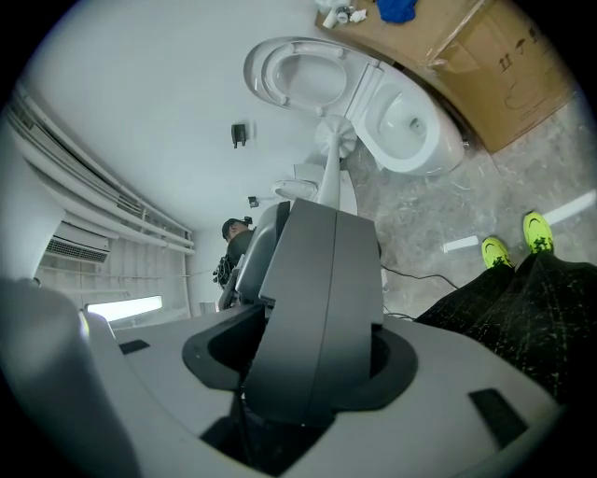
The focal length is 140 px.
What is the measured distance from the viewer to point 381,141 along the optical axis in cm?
56.6

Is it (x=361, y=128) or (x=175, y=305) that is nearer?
(x=361, y=128)

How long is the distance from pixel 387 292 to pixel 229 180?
2.122 m

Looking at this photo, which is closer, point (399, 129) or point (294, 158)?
point (399, 129)

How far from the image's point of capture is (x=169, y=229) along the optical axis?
90.88 inches

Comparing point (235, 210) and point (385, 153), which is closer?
point (385, 153)

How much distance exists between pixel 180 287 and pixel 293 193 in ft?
10.530

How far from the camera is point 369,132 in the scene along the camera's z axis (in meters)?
0.568

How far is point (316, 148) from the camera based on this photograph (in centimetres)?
132.4

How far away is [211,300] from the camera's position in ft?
9.058

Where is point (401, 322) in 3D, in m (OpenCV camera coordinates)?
(0.061, 0.050, 0.065)

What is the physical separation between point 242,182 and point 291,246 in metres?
1.921

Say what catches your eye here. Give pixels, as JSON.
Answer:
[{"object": "toilet", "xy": [402, 113]}]

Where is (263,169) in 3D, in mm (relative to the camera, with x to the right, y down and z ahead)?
(-401, -803, 1539)

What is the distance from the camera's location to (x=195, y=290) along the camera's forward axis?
2.764 m

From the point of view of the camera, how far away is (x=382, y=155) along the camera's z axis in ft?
1.674

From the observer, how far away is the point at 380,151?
52.2cm

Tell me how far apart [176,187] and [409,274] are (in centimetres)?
264.8
